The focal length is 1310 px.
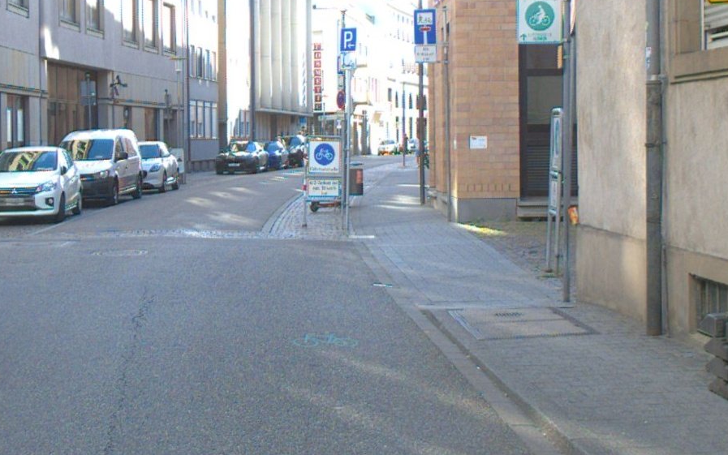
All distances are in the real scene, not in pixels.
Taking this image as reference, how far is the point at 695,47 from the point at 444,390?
3.20 m

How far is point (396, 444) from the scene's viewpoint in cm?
687

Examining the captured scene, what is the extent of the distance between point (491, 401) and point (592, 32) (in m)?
5.13

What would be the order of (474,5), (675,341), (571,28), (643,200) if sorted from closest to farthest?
(675,341)
(643,200)
(571,28)
(474,5)

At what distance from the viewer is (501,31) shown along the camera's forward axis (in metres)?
23.9

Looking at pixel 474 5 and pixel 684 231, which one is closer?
pixel 684 231

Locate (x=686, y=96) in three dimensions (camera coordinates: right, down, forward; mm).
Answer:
(2314, -908, 9708)

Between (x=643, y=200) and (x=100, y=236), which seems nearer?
(x=643, y=200)

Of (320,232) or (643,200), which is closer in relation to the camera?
(643,200)

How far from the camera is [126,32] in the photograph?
4822 cm

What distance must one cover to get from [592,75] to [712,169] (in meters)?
3.02

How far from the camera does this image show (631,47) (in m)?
11.0

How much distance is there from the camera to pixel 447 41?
79.7ft

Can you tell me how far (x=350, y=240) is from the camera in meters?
21.3

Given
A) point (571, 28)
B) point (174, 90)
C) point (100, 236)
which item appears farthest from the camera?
point (174, 90)

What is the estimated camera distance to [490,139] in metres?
24.0

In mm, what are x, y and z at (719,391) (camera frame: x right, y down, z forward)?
(2038, 891, 7888)

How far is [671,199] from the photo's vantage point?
1009 cm

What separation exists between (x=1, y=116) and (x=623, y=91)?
25.8 m

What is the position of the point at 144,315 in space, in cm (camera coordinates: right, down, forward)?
(-195, 74, 1161)

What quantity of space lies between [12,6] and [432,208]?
13734mm

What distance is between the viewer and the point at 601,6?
11833 mm

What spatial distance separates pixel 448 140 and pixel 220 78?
1665 inches
